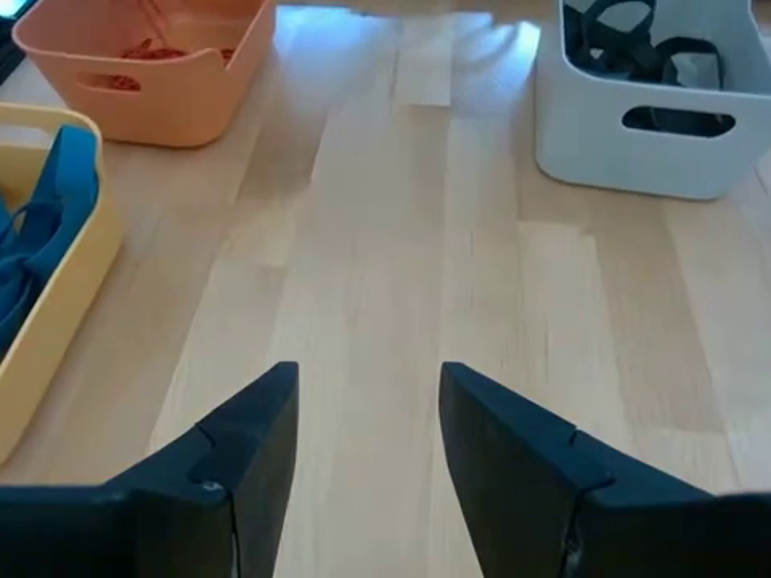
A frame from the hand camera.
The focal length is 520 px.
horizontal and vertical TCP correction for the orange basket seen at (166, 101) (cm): 11.8 left, 5.8 up
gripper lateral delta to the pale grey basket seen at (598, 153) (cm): 16.0 right
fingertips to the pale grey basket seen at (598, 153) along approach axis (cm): 23.9
